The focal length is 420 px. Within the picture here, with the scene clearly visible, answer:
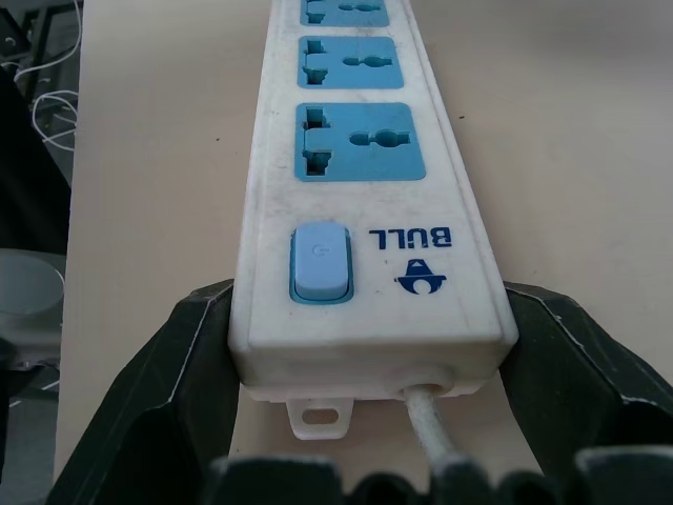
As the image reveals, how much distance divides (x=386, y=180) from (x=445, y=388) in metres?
0.047

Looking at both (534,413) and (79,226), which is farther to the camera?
(79,226)

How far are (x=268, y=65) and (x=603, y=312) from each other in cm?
12.2

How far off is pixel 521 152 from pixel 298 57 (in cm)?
8.7

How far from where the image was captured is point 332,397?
85 millimetres

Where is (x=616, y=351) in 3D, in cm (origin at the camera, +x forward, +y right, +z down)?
(6.4, 4.5, 1.6)

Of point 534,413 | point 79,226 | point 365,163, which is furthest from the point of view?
point 79,226

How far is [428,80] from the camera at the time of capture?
0.124 m

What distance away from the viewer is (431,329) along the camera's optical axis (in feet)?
0.247

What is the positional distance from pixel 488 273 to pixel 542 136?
3.97 inches

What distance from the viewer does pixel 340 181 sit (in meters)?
0.097

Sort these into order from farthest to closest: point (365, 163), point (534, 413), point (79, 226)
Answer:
point (79, 226), point (365, 163), point (534, 413)

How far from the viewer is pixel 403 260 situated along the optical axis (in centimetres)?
8.4

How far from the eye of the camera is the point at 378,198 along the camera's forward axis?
0.307 ft

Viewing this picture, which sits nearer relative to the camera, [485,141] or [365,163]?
[365,163]

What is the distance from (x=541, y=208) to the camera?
0.136 meters

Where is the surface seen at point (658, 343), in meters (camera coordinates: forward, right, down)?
(0.109, 0.088, 0.024)

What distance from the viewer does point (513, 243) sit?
5.07 inches

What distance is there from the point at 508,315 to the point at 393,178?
40 mm

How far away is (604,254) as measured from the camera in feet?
0.413

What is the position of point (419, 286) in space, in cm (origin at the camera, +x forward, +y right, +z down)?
(8.0, 1.7, 0.7)

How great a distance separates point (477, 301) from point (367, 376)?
0.083 feet

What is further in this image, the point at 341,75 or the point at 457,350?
the point at 341,75
